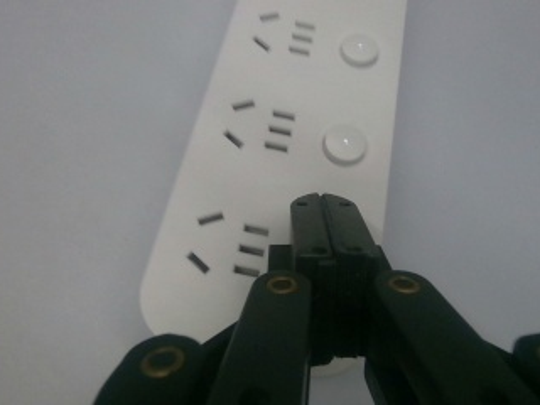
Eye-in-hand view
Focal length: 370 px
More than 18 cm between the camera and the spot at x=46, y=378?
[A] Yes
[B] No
[B] No
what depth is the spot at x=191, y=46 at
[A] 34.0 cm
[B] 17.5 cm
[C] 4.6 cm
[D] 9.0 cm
[B] 17.5 cm
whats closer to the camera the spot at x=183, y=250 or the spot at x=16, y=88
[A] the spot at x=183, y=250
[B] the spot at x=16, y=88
[A] the spot at x=183, y=250
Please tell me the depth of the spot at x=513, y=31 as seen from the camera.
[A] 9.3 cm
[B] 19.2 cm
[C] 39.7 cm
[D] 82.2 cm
[B] 19.2 cm
